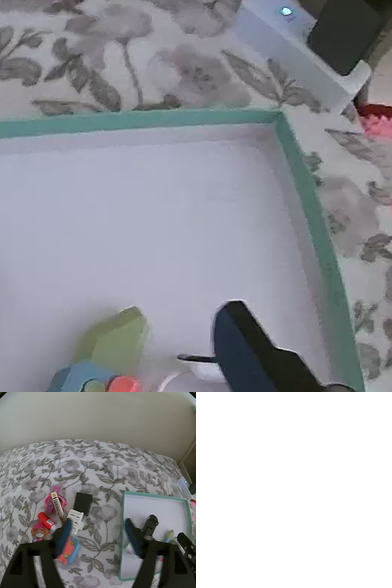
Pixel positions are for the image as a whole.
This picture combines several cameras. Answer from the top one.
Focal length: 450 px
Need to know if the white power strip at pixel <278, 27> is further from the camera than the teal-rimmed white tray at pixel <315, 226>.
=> Yes
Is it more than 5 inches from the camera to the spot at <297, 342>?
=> Yes
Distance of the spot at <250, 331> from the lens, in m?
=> About 0.097 metres
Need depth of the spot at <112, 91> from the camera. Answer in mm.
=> About 289 millimetres
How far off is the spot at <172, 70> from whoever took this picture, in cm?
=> About 31.1 centimetres
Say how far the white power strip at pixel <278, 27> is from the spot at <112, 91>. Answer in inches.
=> About 5.5 inches
